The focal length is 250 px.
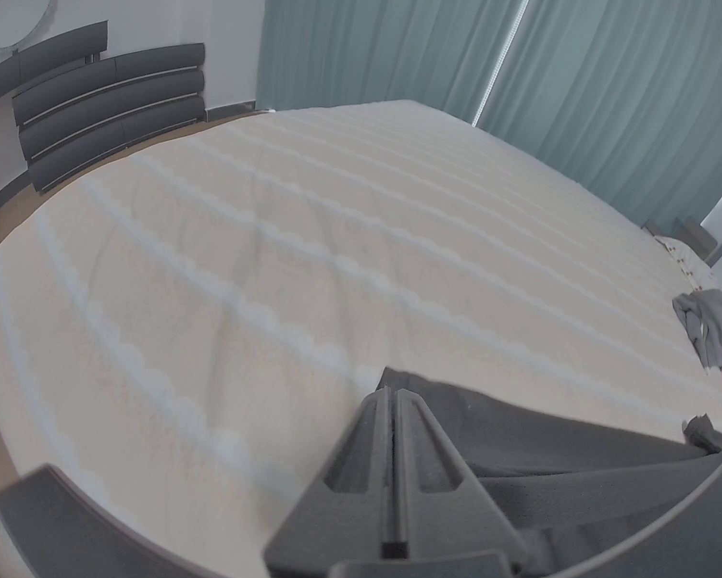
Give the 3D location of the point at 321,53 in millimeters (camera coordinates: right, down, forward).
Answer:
(-304, -1501, 1205)

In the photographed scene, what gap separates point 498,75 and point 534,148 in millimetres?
450

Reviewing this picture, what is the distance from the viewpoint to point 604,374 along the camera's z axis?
18.4 centimetres

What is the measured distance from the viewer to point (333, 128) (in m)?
0.441

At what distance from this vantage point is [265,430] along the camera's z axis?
0.126 meters

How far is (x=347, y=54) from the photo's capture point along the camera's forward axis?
116.0 centimetres

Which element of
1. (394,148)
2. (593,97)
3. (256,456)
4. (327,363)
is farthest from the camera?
(593,97)

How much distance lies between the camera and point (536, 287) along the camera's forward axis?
248mm

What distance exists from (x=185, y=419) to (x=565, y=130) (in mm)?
1668

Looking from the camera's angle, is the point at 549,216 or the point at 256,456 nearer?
the point at 256,456

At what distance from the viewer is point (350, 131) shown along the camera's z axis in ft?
1.452

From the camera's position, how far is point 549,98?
0.835 meters

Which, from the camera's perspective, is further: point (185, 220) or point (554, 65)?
point (554, 65)

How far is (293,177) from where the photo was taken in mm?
290

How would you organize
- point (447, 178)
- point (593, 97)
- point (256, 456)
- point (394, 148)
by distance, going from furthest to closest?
point (593, 97) → point (394, 148) → point (447, 178) → point (256, 456)

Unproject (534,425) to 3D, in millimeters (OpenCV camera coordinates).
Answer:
(117, 98, 137)

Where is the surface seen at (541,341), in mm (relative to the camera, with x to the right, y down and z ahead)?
(171, 54, 201)

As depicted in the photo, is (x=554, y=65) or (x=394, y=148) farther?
(x=554, y=65)

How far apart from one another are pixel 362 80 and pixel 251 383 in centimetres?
173.9

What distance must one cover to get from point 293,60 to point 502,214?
1.867 meters

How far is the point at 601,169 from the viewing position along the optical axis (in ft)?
2.994

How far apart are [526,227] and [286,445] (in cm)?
41.5
